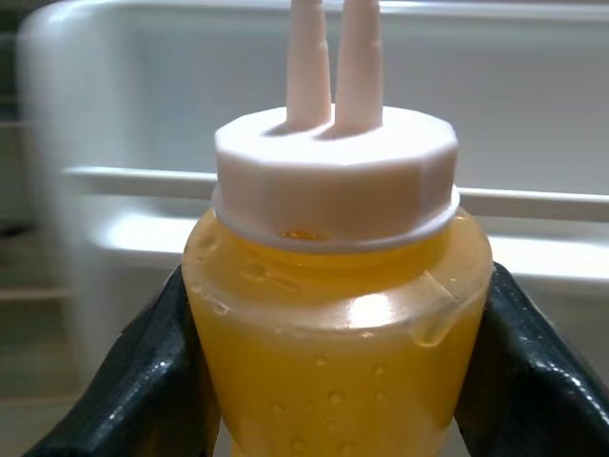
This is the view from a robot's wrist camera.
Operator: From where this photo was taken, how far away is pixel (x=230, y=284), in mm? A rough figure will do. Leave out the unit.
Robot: 59
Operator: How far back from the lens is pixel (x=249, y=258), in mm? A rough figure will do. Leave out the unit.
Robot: 60
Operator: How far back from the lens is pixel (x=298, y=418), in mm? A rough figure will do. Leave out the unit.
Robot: 60
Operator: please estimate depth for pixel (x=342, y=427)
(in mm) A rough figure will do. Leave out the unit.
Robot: 60
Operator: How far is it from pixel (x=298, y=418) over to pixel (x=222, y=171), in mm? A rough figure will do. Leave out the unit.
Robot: 41
